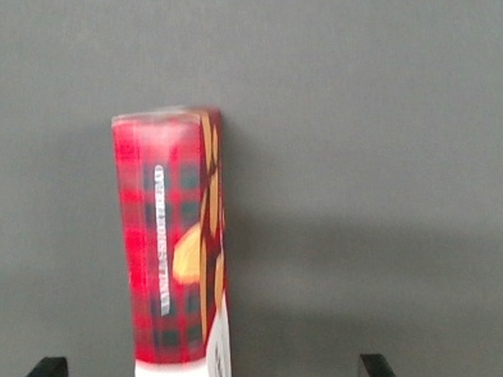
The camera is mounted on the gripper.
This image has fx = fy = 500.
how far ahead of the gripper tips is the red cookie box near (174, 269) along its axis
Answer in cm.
Around 7.0 cm
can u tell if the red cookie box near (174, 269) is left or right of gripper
Left
